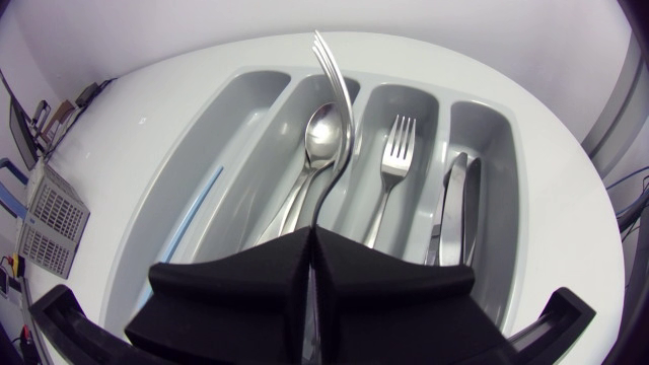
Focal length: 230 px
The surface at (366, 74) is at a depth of 19 cm.
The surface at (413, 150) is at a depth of 19 cm.
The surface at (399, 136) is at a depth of 19 cm.
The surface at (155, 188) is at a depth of 17 cm.
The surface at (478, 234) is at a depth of 14 cm.
